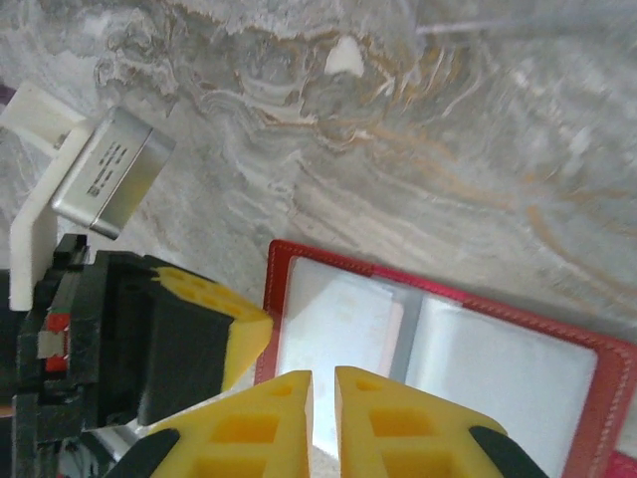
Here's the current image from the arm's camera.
| point (317, 47) depth (from camera) | 188 millimetres. |
| point (244, 452) depth (from camera) | 58 millimetres. |
| point (409, 282) depth (from camera) | 172 millimetres. |
| point (489, 242) depth (from camera) | 153 millimetres. |
| point (359, 365) depth (from camera) | 182 millimetres. |
